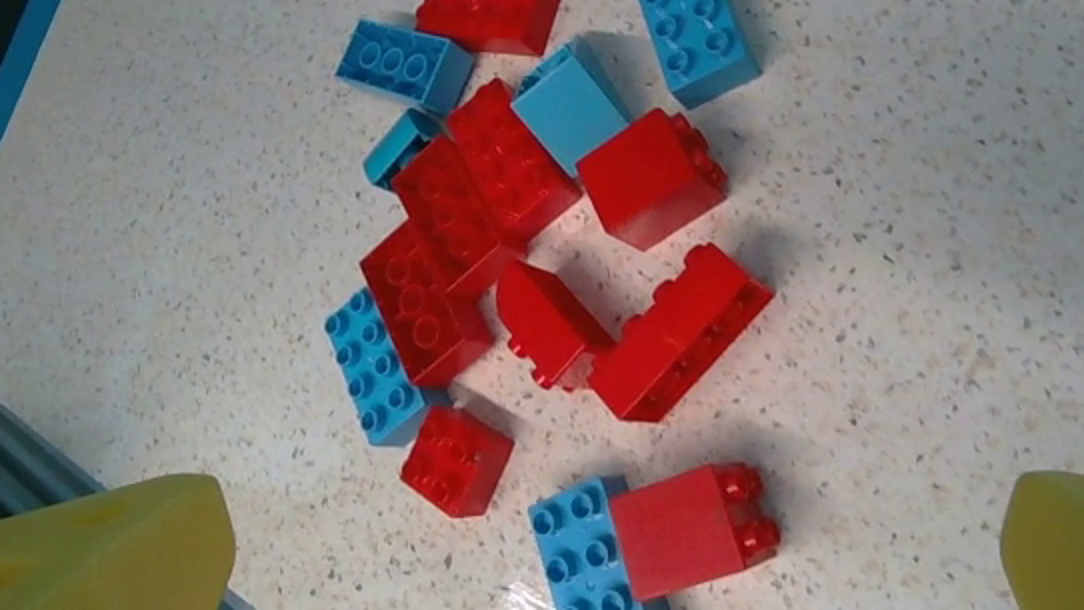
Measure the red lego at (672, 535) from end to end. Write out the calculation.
Real size ≈ 4.7 cm
Edge pixels: (622, 552), (763, 505)
Size in pixels = sqrt((763 - 622)^2 + (552 - 505)^2) = 149 px
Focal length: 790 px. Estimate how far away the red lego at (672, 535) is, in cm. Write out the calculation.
Distance = focal length * real size / size in pixels = 790 * 4.7 / 149 = 24.9 cm
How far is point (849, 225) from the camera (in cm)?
26.8
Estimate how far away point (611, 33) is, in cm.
33.6
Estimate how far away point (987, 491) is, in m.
0.23
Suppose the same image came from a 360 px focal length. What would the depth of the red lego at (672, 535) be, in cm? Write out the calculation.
Distance = focal length * real size / size in pixels = 360 * 4.7 / 149 = 11.4 cm
